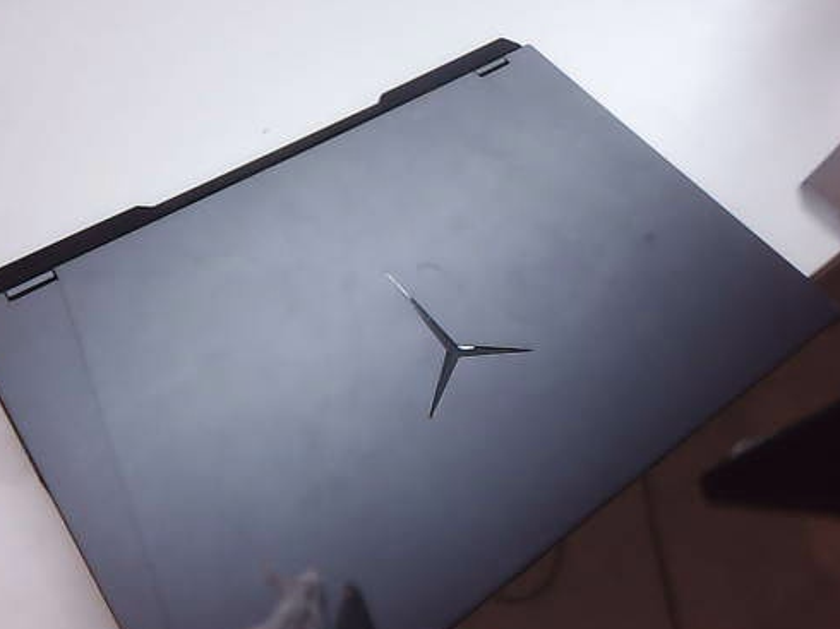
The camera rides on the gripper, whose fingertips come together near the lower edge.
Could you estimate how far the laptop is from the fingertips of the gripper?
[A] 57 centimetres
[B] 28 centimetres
[B]

